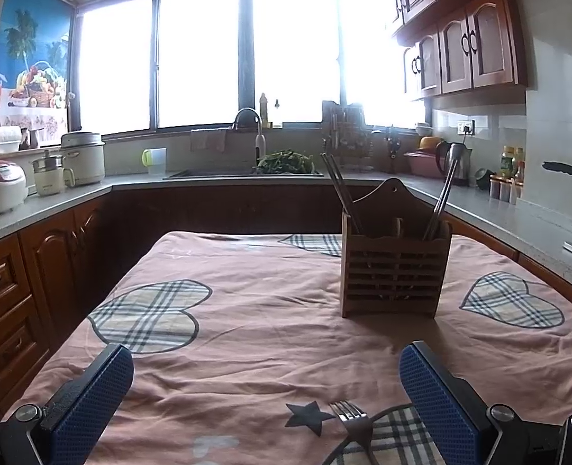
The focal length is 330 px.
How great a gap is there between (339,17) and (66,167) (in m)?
2.027

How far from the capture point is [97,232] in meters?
1.367

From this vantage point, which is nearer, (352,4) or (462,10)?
(462,10)

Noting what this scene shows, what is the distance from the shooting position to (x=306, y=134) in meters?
1.992

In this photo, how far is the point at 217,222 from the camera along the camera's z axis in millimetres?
1561

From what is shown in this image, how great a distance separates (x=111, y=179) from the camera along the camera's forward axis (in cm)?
168.6

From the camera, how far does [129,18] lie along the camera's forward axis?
6.197ft

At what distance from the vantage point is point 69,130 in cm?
200.9

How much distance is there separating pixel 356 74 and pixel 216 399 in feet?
7.545

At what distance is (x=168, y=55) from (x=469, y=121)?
80.68 inches

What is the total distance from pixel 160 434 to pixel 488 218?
3.086ft

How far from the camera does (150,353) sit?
13.02 inches

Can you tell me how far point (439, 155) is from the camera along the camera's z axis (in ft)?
5.234

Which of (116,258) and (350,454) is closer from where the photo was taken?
(350,454)

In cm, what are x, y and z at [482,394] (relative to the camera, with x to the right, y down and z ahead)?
(20.8, 16.3, 26.4)

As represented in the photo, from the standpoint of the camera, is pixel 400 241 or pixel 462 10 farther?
pixel 462 10

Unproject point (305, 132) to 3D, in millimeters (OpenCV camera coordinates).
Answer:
(124, -630, 1992)

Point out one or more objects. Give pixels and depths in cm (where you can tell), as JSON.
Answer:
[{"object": "sink", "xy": [246, 171]}, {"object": "slatted wooden utensil holder", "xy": [393, 273], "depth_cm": 41.6}]
